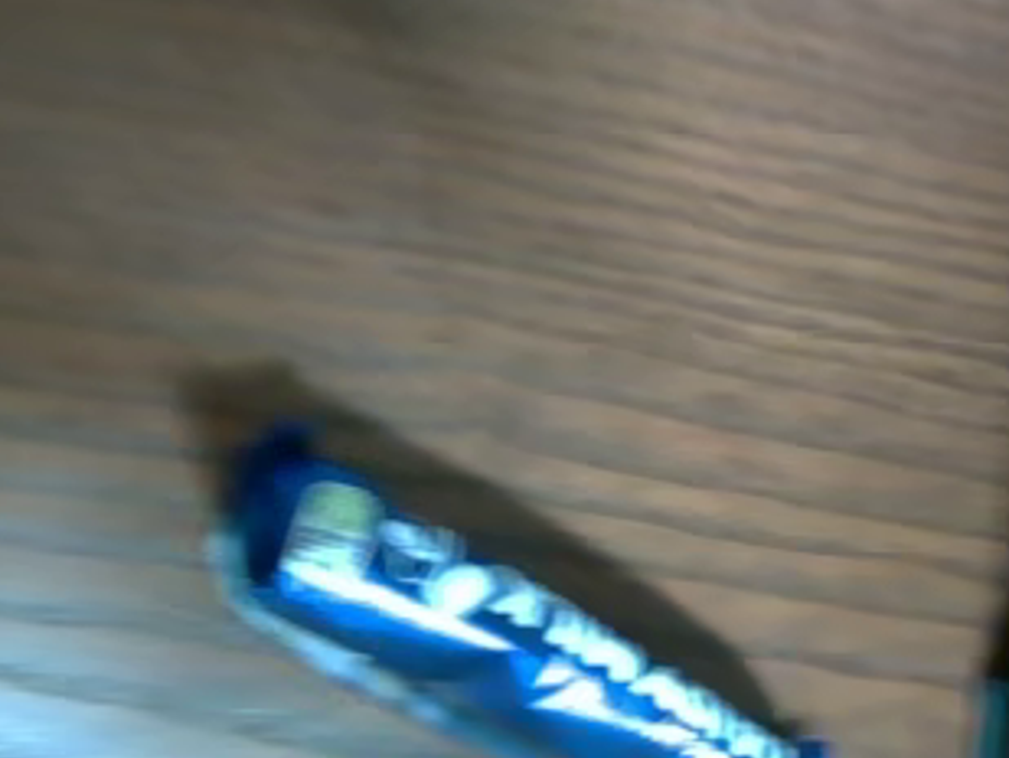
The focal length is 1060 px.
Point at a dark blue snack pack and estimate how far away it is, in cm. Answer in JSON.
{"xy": [413, 615], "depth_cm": 18.0}
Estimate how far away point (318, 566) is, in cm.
17.3
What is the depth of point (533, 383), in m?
0.209
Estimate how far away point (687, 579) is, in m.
0.224
